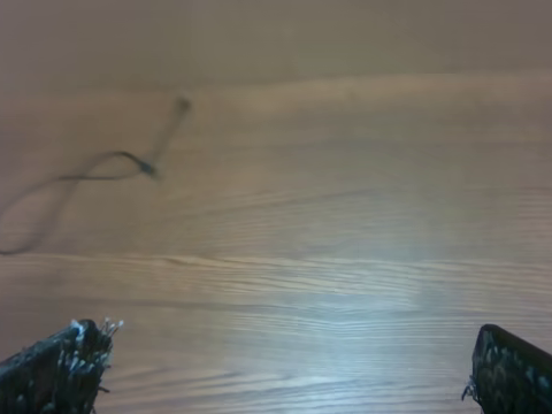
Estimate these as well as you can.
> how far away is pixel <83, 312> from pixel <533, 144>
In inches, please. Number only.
30.0
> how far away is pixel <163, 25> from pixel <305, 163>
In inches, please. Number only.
14.0
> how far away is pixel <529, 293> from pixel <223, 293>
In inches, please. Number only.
16.8
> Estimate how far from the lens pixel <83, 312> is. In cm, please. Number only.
59.8
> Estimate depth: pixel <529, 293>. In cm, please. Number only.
47.8
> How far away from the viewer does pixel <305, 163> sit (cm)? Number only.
64.3
